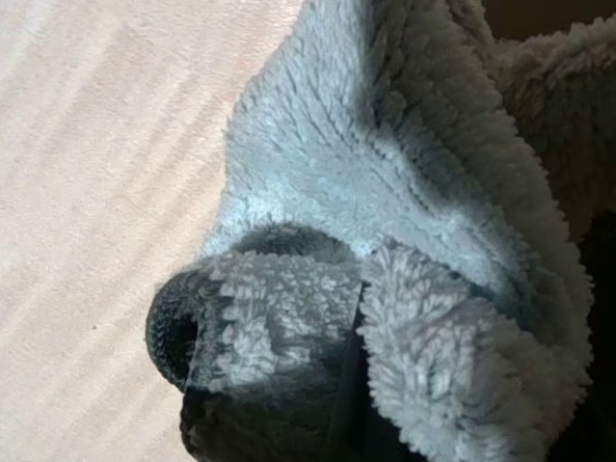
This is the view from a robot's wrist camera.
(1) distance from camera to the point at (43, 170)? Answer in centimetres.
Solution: Approx. 17.9 cm
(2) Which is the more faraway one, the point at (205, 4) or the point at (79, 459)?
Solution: The point at (79, 459)
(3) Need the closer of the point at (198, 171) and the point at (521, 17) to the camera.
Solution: The point at (521, 17)
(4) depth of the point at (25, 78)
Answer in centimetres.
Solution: Approx. 17.4 cm
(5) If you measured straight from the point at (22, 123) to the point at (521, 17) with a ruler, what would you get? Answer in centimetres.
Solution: Approx. 12.2 cm
